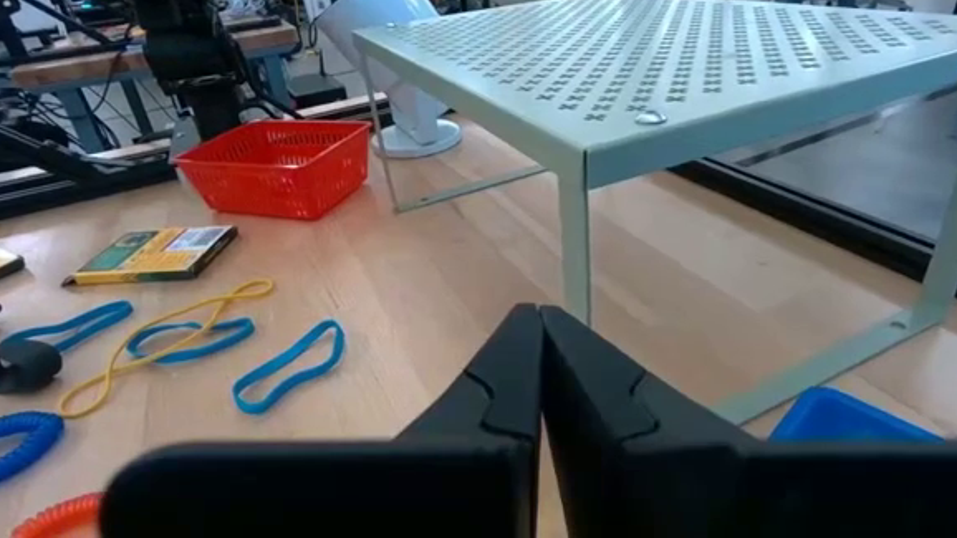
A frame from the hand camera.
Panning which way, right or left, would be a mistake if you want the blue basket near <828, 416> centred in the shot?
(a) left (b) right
a

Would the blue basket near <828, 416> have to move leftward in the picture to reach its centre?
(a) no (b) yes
b

